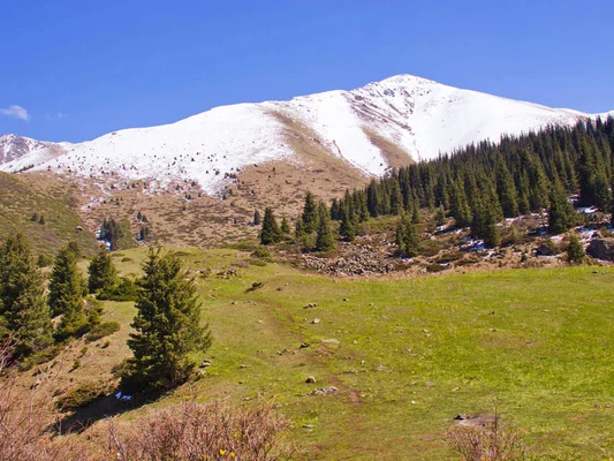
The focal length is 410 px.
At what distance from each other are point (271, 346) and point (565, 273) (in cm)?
2015

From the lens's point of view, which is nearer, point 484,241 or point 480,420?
point 480,420

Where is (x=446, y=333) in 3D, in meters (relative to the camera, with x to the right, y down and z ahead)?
(6.43, 4.77, 18.80)

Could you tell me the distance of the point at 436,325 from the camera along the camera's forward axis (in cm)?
2016

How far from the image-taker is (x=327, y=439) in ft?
34.8

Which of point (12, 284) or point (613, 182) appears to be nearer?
point (12, 284)

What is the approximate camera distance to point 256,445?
5932 millimetres

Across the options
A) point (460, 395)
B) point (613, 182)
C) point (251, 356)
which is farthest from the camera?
point (613, 182)

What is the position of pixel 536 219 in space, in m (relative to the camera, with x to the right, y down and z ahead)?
(42.52, -1.99, 75.68)

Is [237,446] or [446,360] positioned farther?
[446,360]

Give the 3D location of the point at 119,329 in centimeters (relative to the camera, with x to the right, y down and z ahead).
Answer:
(-1237, 650, 2658)

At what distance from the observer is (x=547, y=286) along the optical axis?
24442mm

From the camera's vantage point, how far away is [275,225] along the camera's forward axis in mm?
78194

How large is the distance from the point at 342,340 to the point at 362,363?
3.22 meters

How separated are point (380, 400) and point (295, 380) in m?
4.08

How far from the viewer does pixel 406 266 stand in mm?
58049

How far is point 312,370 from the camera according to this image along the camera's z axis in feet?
56.4

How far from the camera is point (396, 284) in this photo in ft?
101

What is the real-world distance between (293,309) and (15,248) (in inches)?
868

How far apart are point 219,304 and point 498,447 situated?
2604 cm

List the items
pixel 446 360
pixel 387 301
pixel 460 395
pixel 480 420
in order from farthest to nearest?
pixel 387 301 > pixel 446 360 > pixel 460 395 > pixel 480 420

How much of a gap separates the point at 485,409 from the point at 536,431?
2091 millimetres

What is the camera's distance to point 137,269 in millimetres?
46148
